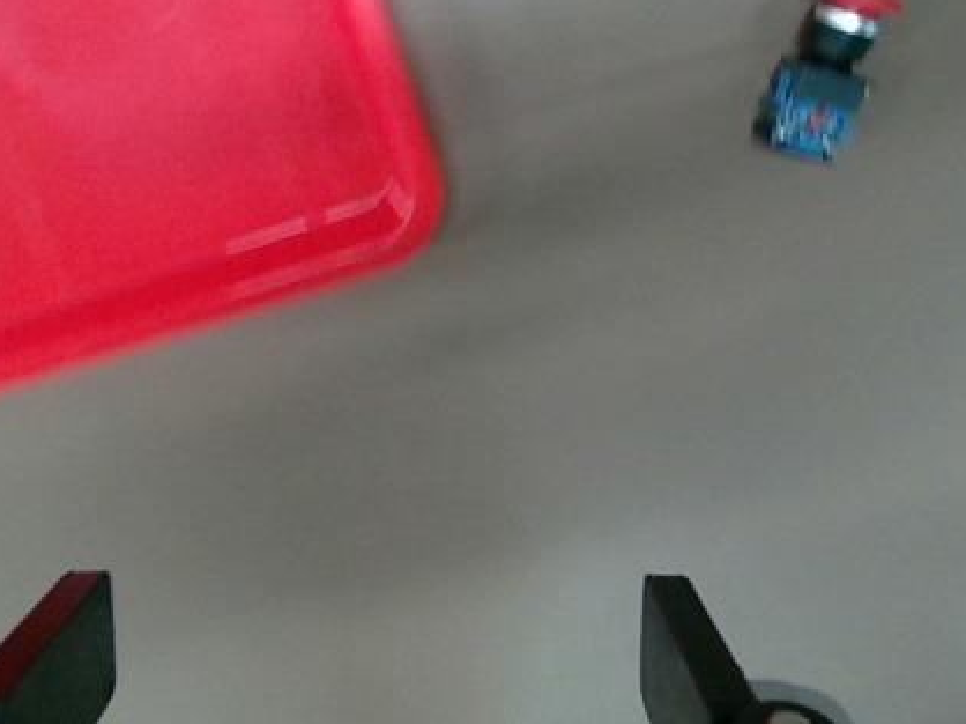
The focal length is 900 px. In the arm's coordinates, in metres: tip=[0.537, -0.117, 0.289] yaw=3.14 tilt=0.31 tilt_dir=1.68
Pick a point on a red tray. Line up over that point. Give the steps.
Red tray: pixel (51, 93)
Where the gripper would land: (390, 164)
Error right in the image ≈ -0.155 m
Error up in the image ≈ 0.036 m
Image right, in the arm's axes = (cos(yaw), sin(yaw)) = (cos(3.14), sin(3.14)) = (-1.000, 0.002)
Image up, in the arm's axes = (-sin(yaw), cos(yaw)) = (-0.002, -1.000)
Move = error right × image right + error up × image up = -0.155 × (-1.000, 0.002) + 0.036 × (-0.002, -1.000) = (0.155, -0.036) m
New position = tip + move = (0.537, -0.117) + (0.155, -0.036) = (0.692, -0.153) m
Distance to move = √(0.155² + (-0.036)²) = 0.159 m
Lined up before the move (within 0.02 m)? 0.159 ≥ 0.02, so no
